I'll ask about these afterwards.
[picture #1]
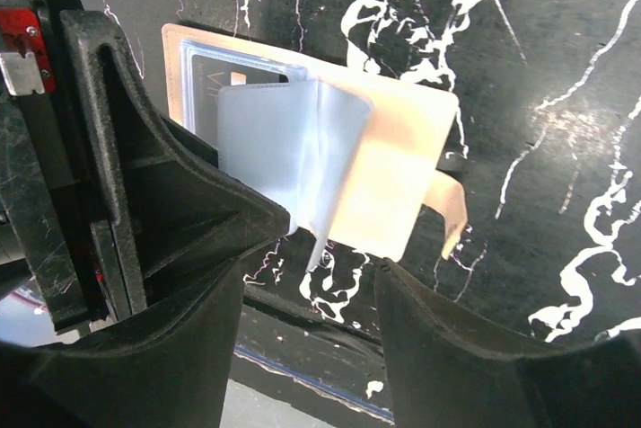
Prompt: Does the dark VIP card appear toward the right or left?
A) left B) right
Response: A) left

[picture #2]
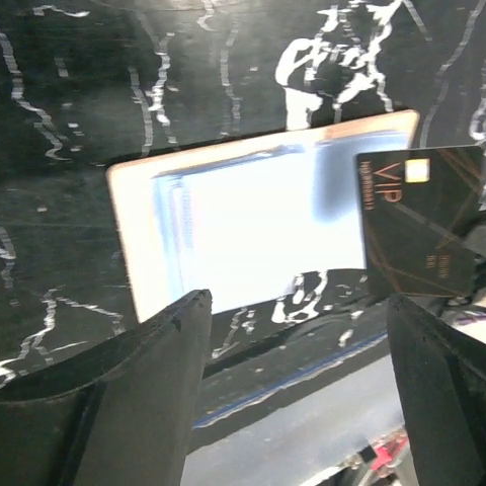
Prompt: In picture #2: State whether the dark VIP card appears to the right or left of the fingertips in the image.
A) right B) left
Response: A) right

